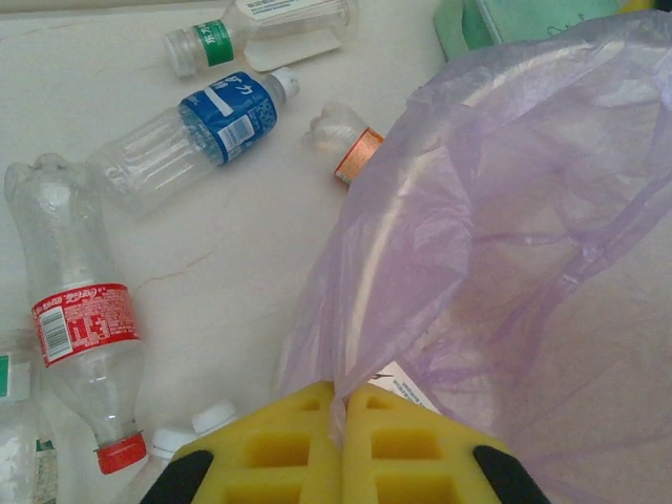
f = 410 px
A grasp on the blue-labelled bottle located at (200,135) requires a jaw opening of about 6.3 centimeters.
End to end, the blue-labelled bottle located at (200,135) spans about 20.9 centimeters.
